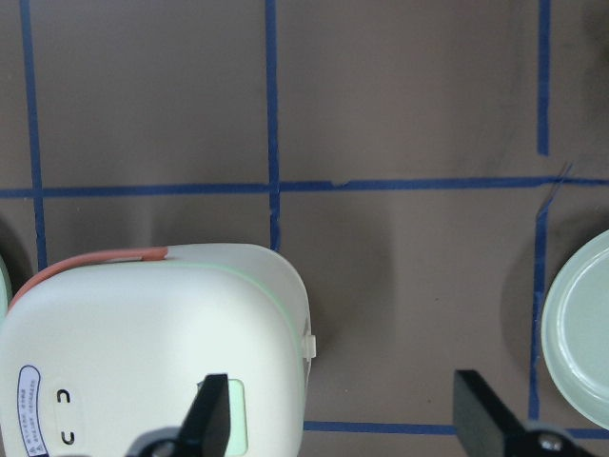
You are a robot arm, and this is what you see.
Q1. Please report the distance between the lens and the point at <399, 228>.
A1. 41.2 cm.

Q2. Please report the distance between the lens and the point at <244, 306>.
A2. 25.9 cm.

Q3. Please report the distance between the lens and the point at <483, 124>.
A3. 39.6 cm.

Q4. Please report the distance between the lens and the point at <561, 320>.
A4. 39.3 cm.

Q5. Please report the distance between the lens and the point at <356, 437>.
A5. 43.6 cm.

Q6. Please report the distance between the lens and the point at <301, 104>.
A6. 41.0 cm.

